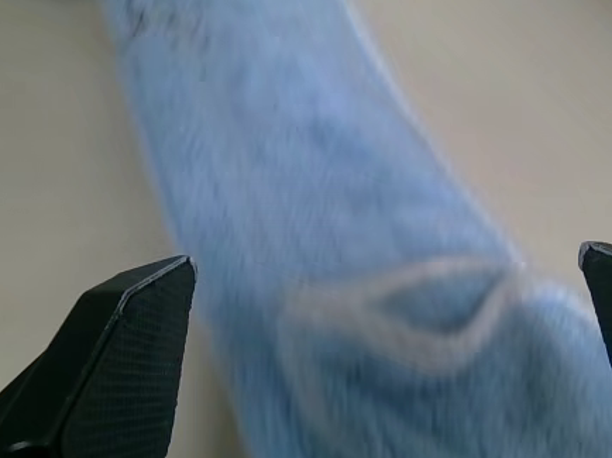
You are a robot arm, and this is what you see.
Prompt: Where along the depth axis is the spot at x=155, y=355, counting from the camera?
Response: 84mm.

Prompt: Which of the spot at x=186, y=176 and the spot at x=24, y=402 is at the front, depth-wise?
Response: The spot at x=24, y=402.

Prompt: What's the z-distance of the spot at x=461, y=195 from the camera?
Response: 191mm.

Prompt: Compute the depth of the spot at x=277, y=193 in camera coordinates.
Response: 163mm.

